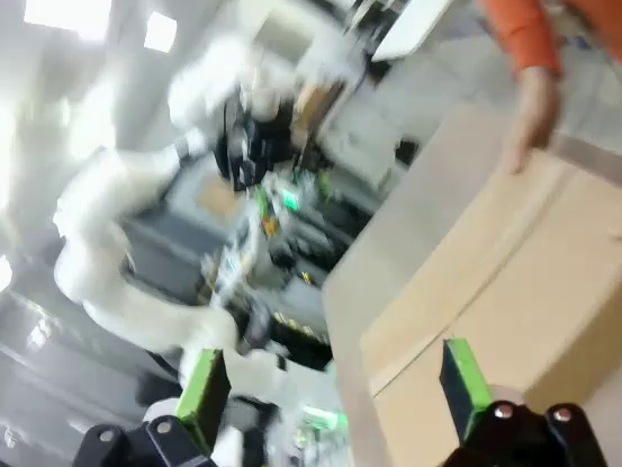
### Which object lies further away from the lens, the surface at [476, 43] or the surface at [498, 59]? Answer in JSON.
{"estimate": "surface at [476, 43]"}

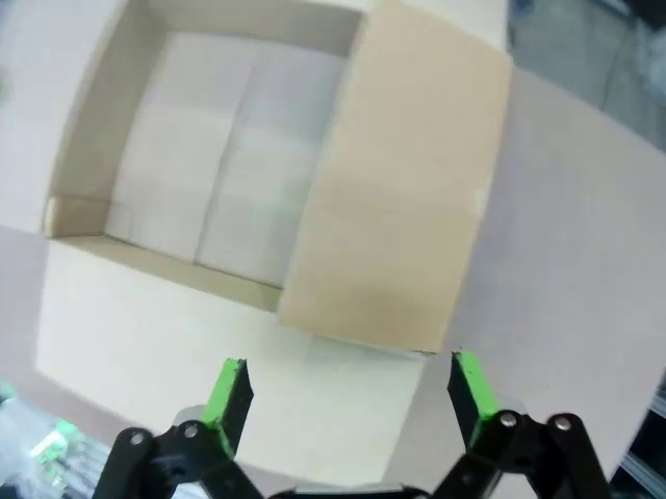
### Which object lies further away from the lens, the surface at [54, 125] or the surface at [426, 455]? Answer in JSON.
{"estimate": "surface at [426, 455]"}

